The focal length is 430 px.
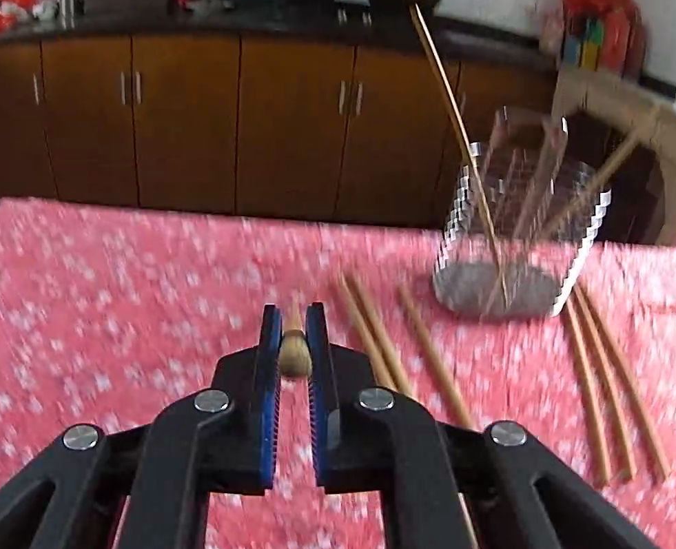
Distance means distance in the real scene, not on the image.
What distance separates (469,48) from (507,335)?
1.299m

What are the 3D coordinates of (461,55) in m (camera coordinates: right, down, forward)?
(0.442, -0.729, 1.275)

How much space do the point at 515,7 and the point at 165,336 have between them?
2147 millimetres

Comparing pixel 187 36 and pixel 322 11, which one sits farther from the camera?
pixel 322 11

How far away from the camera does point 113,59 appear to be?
1.144m

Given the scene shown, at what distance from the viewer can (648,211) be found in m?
1.229

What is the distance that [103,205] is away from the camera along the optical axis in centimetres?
148.2

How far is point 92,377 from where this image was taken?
0.254 m

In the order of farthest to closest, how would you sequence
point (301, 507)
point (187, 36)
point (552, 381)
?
point (187, 36)
point (552, 381)
point (301, 507)

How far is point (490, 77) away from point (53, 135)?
1.640m

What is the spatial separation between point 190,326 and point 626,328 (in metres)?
0.428

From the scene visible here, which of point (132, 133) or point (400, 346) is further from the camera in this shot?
point (132, 133)

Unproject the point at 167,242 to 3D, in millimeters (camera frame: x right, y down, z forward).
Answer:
(-166, -28, 394)

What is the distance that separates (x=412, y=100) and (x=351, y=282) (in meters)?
1.167

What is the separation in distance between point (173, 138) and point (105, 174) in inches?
12.81

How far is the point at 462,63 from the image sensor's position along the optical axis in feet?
4.246

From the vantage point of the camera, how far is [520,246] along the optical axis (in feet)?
1.152

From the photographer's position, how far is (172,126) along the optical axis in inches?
52.03

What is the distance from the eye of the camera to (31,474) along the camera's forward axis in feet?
0.161

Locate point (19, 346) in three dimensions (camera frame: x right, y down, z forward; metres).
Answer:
(-0.236, 0.065, 0.253)

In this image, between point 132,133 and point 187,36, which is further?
point 132,133

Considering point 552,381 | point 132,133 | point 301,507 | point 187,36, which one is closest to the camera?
point 301,507

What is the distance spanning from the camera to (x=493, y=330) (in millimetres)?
359
